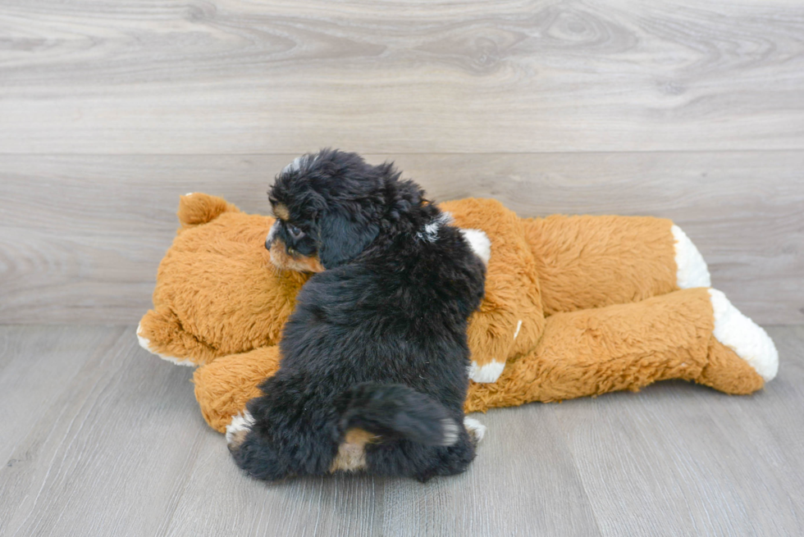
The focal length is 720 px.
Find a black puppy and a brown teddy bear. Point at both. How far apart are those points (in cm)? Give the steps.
Black puppy: pixel (364, 329), depth ≈ 64.1 cm
Brown teddy bear: pixel (516, 331), depth ≈ 75.2 cm
Offset in the image plane ≈ 15.3 cm
Depth offset = 75.2 - 64.1 = 11.1 cm
Straight-line distance = √(offset in the image plane² + depth offset²) = √(15.3² + 11.1²) = 18.9 cm
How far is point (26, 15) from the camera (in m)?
0.815
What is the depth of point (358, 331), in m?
0.640
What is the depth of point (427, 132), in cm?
85.2
